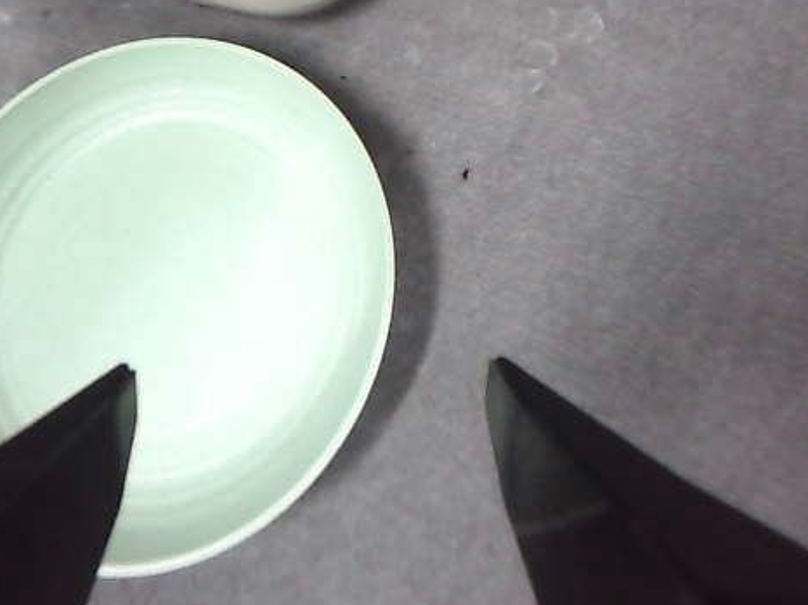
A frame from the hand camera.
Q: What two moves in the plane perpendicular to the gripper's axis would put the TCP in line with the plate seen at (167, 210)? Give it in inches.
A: left by 2.4 / down by 2.0
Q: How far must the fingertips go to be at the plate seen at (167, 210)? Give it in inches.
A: 8.3
